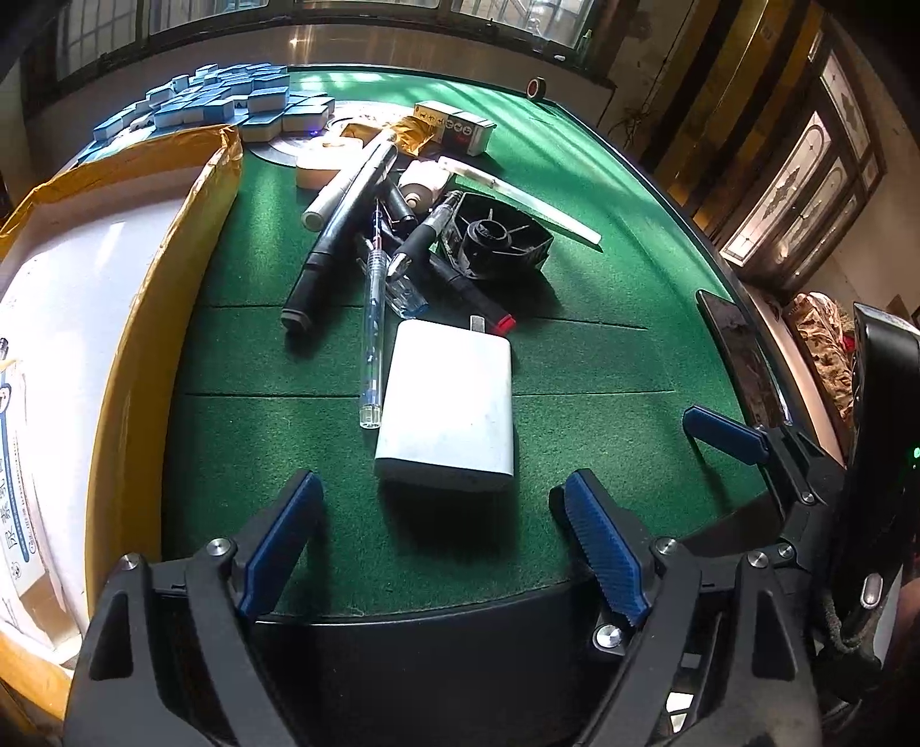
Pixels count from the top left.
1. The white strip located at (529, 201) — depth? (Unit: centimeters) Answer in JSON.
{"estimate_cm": 24.5}
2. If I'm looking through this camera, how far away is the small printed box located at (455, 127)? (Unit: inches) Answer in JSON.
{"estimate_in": 10.8}
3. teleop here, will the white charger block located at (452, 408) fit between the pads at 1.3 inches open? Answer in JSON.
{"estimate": false}
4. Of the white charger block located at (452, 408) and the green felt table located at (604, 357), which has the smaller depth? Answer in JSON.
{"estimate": "white charger block"}
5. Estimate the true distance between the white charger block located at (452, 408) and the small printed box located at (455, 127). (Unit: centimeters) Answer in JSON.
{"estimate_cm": 29.2}
